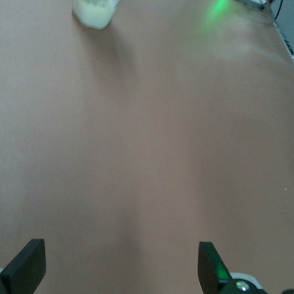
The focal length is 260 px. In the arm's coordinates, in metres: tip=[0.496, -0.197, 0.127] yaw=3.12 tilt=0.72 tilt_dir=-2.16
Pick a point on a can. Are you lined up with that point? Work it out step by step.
Can: at (97, 7)
Spot straight below the gripper: (74, 273)
Gap right in the picture ≈ -0.014 m (measured parallel to the ground, though from here the point appears right of the landing spot)
Gap up in the picture ≈ 0.395 m
Picture right, in the arm's axes = (cos(yaw), sin(yaw)) = (cos(3.12), sin(3.12)) = (-1.000, 0.022)
Picture up, in the arm's axes = (-sin(yaw), cos(yaw)) = (-0.022, -1.000)
Move = gap right * picture right + gap up * picture up = -0.014 * (-1.000, 0.022) + 0.395 * (-0.022, -1.000) = (0.005, -0.395) m
Goal = tip + move = (0.496, -0.197) + (0.005, -0.395) = (0.501, -0.592) m
Distance to move = sqrt(0.005^2 + (-0.395)^2) = 0.395 m
Lined up (within 0.02 m)? 0.395 >= 0.02, so no
